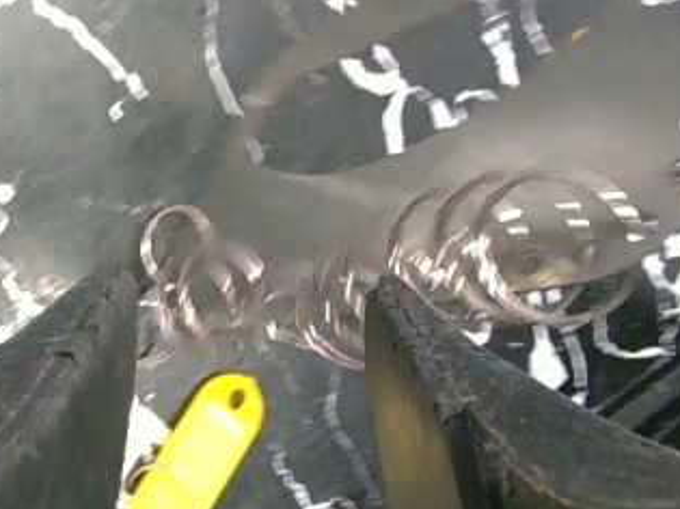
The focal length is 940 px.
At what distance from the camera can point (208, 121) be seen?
246 mm

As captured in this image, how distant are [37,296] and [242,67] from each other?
82 mm

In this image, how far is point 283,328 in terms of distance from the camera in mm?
260

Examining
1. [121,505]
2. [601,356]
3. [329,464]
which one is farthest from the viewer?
[601,356]

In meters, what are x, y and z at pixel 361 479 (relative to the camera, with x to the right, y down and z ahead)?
(0.006, 0.067, 0.287)

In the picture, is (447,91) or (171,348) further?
(447,91)

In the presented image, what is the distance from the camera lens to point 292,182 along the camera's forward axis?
263 millimetres

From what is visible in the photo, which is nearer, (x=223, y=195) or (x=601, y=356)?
(x=223, y=195)

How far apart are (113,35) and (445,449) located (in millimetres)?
173

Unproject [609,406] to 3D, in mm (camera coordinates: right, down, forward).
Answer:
(97, 55, 354)

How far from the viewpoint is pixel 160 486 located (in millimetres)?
241

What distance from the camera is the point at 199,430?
247mm

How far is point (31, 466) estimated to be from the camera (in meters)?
0.08

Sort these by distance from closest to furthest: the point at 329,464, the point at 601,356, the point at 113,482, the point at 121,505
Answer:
the point at 113,482 < the point at 121,505 < the point at 329,464 < the point at 601,356

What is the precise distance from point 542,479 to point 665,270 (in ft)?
1.04

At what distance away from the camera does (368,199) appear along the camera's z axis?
0.27 metres

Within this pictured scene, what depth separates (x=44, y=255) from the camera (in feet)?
0.73

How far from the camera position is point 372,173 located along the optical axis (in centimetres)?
27.8

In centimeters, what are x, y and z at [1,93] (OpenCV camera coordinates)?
(-8.0, -3.8, 21.3)

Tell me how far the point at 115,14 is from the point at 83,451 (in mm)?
151

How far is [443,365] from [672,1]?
301mm

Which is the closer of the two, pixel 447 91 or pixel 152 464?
pixel 152 464

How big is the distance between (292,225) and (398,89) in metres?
0.06
